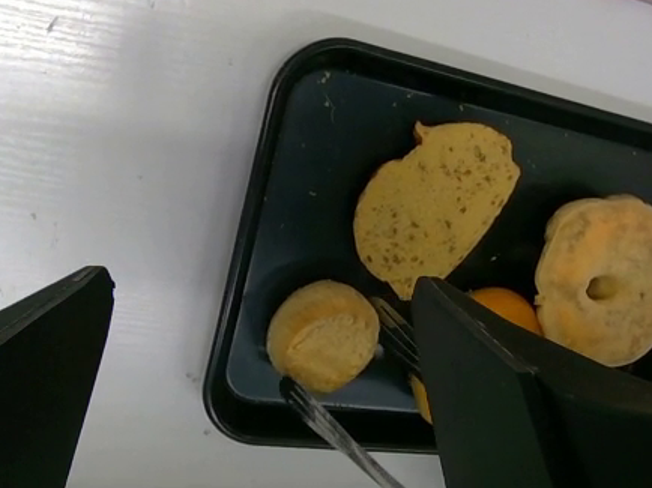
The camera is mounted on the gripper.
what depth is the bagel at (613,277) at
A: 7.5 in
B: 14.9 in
B
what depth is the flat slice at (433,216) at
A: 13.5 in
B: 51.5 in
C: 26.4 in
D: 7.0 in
A
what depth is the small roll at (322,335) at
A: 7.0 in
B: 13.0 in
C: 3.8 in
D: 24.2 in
B
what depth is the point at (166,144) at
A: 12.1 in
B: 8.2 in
A
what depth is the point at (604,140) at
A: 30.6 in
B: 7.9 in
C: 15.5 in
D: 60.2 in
C
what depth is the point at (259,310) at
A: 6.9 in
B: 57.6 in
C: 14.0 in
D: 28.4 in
C
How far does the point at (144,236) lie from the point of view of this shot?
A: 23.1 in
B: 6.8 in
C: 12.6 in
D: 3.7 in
C
